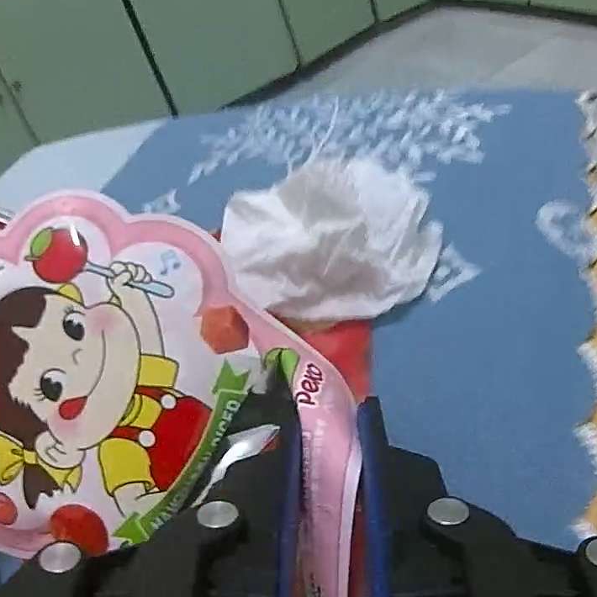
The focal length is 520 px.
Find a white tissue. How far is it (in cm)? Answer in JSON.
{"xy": [335, 242], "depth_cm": 19.2}
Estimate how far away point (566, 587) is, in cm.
6.4
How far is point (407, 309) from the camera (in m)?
0.20
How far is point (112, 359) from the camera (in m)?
0.14
